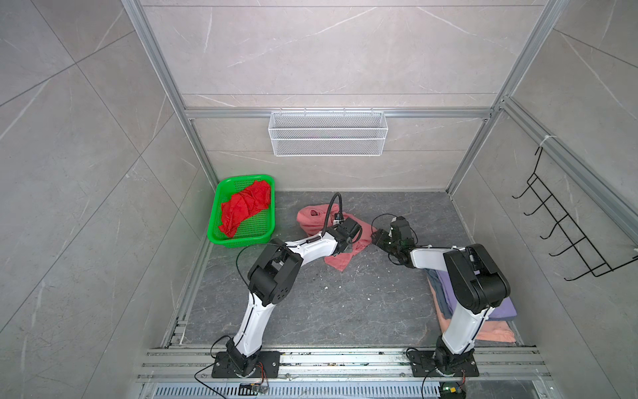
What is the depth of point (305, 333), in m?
0.813
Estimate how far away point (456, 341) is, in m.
0.617
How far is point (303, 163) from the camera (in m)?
1.140
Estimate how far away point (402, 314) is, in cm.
85.3
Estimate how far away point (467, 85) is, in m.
0.877
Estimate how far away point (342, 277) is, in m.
0.938
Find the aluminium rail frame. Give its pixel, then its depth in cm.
(336, 367), 75.3 cm
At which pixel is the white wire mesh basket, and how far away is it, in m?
(298, 136), 0.898 m
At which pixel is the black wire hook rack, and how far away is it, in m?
(563, 221), 0.696 m
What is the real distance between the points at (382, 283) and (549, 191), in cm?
59.7
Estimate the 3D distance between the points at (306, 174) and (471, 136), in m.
0.744
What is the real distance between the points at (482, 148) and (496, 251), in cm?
43.7
